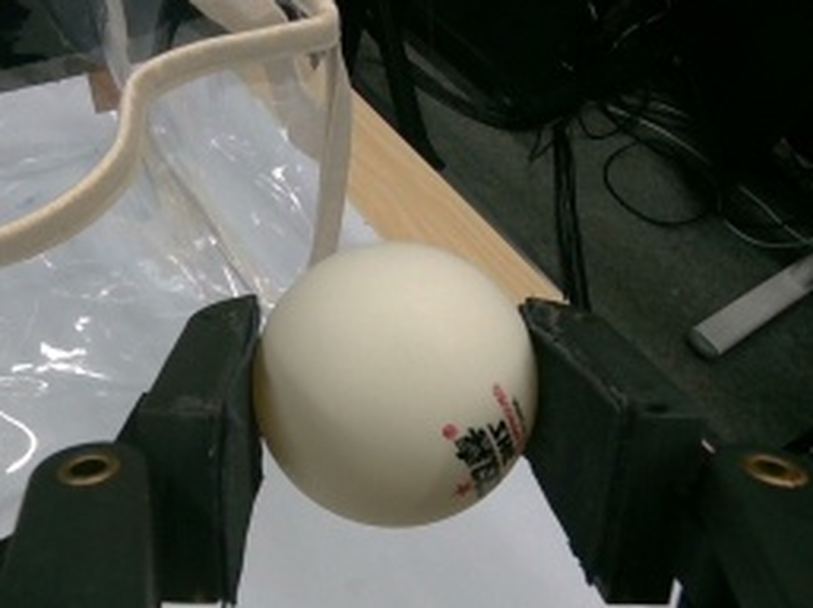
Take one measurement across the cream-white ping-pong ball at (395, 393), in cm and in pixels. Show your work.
Real size ≈ 3.7 cm
Edges: (395, 242), (395, 524)
Size in pixels = 524 − 242 = 282 px
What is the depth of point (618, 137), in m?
1.660
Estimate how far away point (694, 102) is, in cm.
162.9
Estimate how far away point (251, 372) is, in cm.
9.0
